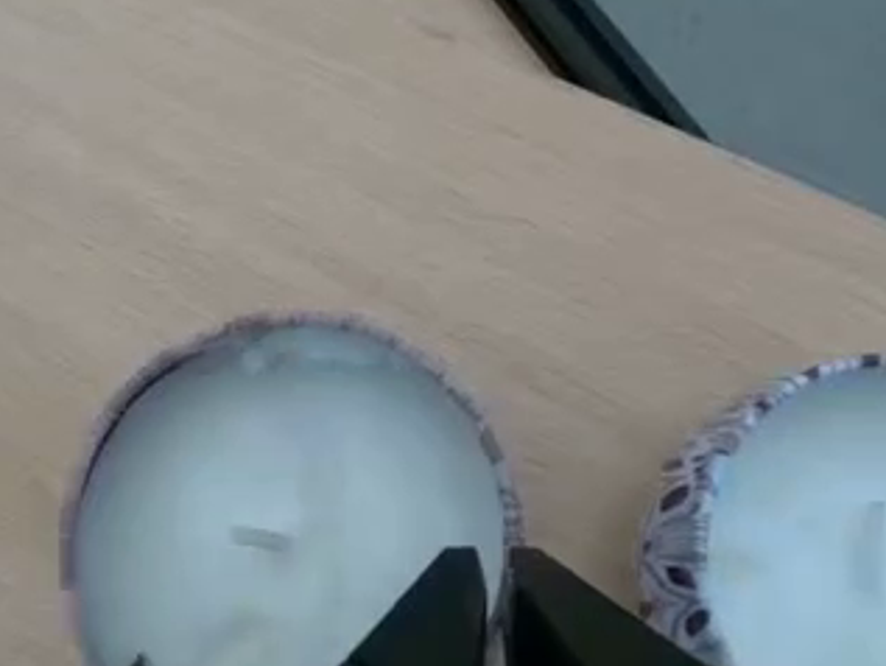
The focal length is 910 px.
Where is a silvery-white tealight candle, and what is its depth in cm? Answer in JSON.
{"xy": [292, 477], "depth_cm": 12.2}
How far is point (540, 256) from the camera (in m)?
0.160
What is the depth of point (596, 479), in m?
0.150
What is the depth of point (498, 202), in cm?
16.2
